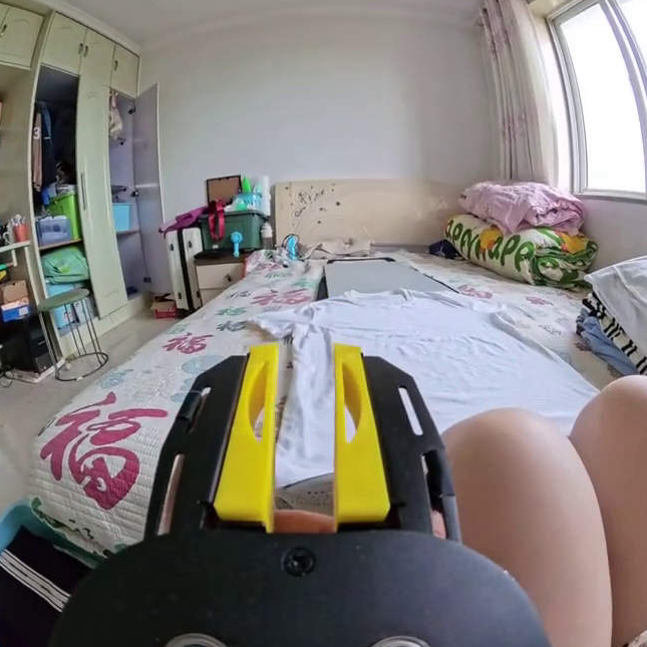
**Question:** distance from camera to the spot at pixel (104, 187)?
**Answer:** 284.7 cm

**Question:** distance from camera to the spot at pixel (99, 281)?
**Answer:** 295.1 cm

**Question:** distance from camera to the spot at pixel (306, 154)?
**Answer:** 332.4 cm

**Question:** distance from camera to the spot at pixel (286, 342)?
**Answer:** 95.4 cm

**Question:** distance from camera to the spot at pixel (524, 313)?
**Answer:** 119.3 cm

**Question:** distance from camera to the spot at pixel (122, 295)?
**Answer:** 342.3 cm

